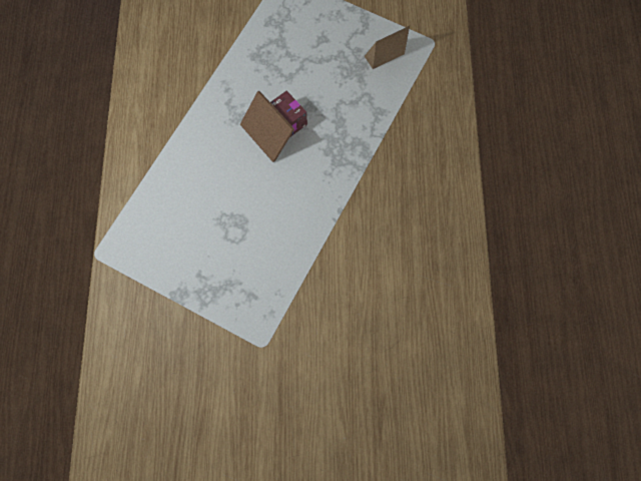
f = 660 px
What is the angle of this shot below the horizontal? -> 72°
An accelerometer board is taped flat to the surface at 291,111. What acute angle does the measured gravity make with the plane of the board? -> 90°
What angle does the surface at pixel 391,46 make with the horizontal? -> 90°
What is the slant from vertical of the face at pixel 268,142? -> 38°
